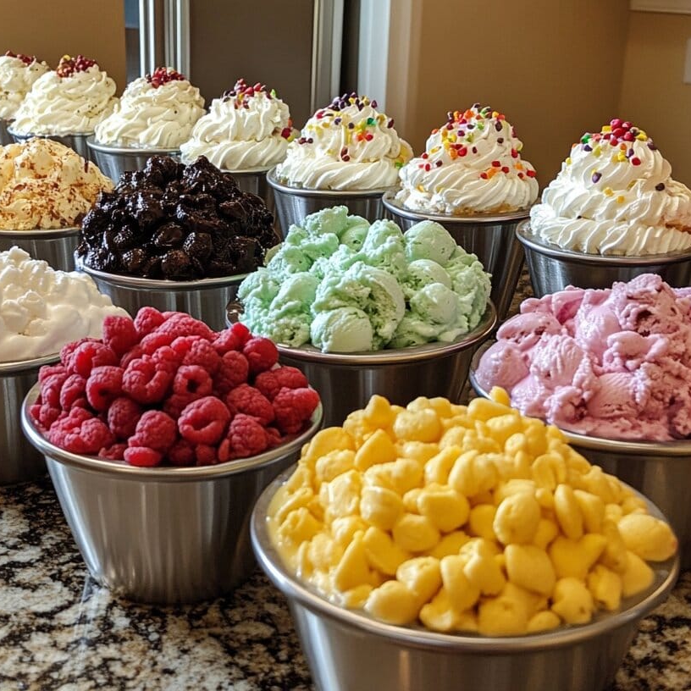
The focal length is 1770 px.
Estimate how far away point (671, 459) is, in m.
0.96
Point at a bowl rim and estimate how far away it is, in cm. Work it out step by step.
Position in the image: (435, 637)
Edge pixels: (269, 577), (646, 615)
Size in pixels = √((646 − 269)² + (615 − 577)²) = 379 px
Actual size ≈ 17.3 cm
Distance = focal length × actual size / size in pixels = 1770 × 17.3 / 379 = 80.8 cm
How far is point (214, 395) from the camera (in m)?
0.95
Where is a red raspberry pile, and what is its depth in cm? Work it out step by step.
Position in the image: (172, 394)
Edge pixels: (41, 394), (317, 394)
Size in pixels = 317 − 41 = 276 px
Actual size ≈ 14.8 cm
Distance = focal length × actual size / size in pixels = 1770 × 14.8 / 276 = 94.9 cm
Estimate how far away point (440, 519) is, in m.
0.82
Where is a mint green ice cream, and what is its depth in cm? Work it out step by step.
Position in the image: (365, 285)
Edge pixels: (240, 288), (489, 283)
Size in pixels = √((489 − 240)² + (288 − 283)²) = 249 px
Actual size ≈ 15.7 cm
Distance = focal length × actual size / size in pixels = 1770 × 15.7 / 249 = 111.6 cm
